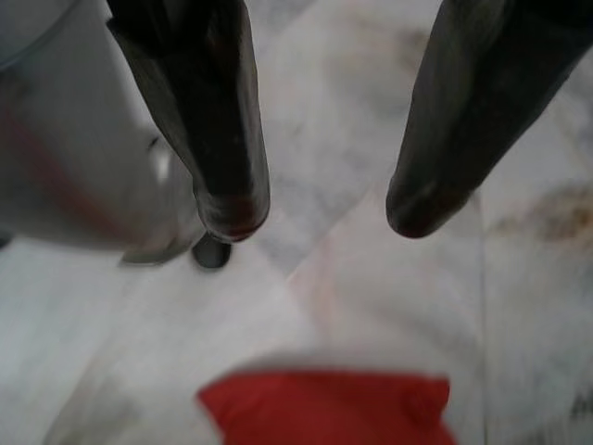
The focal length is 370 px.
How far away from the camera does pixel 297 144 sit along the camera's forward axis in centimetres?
64.4

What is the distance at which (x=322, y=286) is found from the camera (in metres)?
0.615

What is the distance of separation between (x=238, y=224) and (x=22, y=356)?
0.603 meters

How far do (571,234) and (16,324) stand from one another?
100.9 centimetres

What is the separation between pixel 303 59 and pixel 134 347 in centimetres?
57.2

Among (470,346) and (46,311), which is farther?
(470,346)

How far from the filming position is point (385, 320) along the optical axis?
0.629 meters

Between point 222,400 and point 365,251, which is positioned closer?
point 222,400

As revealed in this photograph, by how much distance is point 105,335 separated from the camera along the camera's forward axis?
0.541m

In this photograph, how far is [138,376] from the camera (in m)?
0.544

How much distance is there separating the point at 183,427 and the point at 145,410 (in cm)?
6.4

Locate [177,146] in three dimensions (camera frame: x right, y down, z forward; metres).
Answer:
(-0.021, -0.014, 0.062)

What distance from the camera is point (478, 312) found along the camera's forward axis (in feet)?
2.202

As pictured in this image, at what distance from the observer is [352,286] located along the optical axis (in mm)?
626

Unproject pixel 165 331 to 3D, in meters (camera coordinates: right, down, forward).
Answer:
(-0.204, 0.162, 0.558)

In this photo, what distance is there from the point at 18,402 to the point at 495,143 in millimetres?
675

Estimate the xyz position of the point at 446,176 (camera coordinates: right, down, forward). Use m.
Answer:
(0.030, -0.010, 0.072)

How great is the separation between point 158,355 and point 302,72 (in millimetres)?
543

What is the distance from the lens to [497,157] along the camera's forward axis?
6.6 centimetres

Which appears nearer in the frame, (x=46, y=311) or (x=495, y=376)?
(x=46, y=311)

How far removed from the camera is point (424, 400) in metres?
0.588
